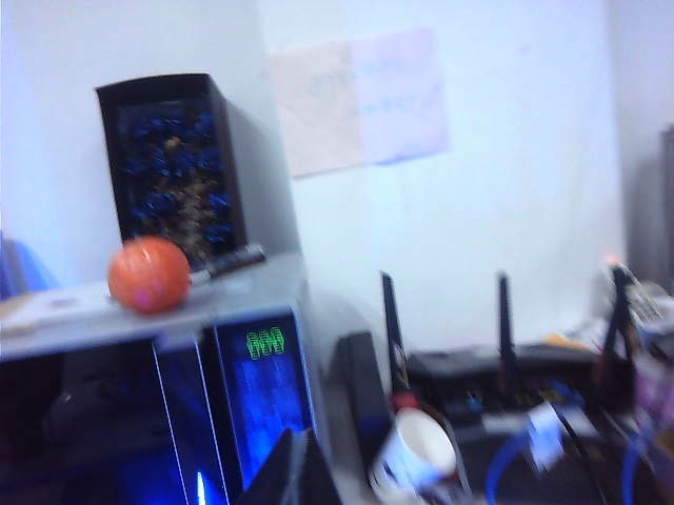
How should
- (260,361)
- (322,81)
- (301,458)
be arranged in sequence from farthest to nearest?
1. (322,81)
2. (260,361)
3. (301,458)

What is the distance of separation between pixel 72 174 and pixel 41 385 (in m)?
0.69

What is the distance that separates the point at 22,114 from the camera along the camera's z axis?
0.98 meters

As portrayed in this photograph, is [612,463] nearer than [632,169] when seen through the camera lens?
Yes

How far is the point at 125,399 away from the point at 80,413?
1.70 inches

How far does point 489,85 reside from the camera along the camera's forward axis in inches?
33.73

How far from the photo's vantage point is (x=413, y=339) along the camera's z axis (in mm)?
915

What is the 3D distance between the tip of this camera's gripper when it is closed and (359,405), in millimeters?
550

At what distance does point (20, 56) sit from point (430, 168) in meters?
0.85

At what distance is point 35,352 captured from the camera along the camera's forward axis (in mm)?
432

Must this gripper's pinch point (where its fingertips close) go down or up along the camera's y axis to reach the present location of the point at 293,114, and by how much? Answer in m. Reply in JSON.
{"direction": "up", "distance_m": 0.275}

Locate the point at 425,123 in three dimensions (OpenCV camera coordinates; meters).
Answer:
(0.148, -0.227, 0.854)

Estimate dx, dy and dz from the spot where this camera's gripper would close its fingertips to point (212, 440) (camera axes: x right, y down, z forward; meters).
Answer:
(-0.106, 0.130, 0.328)

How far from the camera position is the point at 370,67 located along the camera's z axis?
0.83 metres

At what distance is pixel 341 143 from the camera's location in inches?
33.32

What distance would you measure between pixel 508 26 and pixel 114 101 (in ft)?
2.43

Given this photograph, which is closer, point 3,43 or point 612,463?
point 612,463

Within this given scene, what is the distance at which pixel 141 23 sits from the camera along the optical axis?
0.97 meters

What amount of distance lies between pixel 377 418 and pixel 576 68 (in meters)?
0.71

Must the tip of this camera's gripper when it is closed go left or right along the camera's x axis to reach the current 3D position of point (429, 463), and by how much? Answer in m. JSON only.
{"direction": "right", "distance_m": 0.104}

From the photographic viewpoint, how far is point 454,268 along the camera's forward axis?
2.953 ft

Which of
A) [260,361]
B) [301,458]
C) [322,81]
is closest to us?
[301,458]

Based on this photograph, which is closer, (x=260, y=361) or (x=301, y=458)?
(x=301, y=458)

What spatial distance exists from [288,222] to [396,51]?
41.7 centimetres

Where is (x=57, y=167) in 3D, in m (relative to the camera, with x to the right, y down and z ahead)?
(-0.592, -0.172, 0.999)

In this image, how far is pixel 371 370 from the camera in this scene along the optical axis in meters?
0.72

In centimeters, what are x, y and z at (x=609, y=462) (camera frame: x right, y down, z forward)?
(29.4, 23.4, 53.0)
